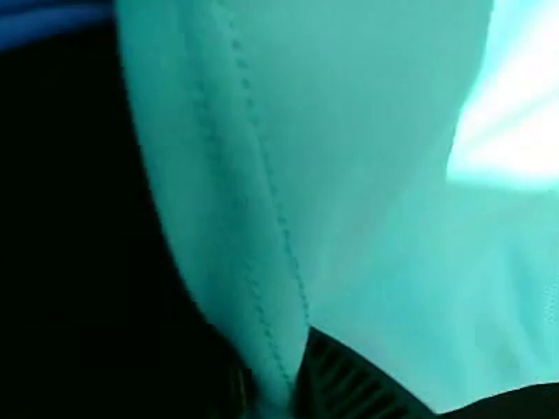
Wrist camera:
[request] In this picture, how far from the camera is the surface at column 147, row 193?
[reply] 5.2 in
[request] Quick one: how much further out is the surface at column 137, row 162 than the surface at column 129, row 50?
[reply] 0.9 in
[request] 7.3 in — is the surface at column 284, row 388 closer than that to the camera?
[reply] Yes
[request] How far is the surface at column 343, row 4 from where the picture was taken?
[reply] 4.2 in
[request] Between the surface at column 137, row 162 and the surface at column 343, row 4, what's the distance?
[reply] 1.9 in
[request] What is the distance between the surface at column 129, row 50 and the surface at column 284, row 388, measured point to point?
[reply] 2.6 in
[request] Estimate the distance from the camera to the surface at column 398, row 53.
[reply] 4.5 in
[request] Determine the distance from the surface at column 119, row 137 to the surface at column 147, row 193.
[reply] 0.5 in
